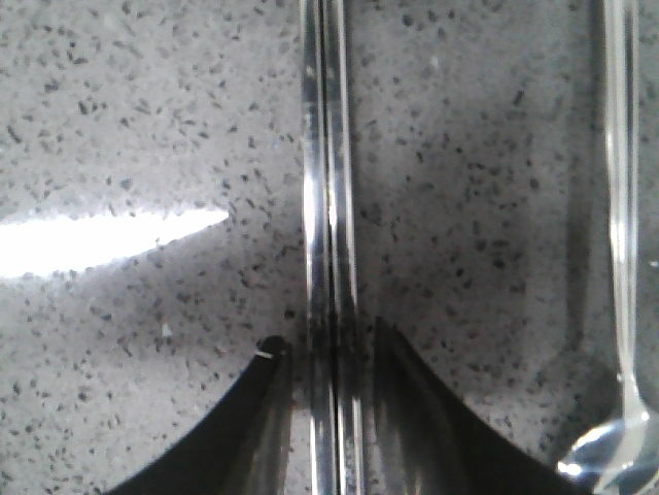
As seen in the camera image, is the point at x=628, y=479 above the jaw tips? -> No
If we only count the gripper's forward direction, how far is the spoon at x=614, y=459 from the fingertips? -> Around 1.4 centimeters
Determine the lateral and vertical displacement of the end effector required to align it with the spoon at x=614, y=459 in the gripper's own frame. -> Right by 7.7 centimeters / down by 3.7 centimeters
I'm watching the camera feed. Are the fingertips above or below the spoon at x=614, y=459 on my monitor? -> Above
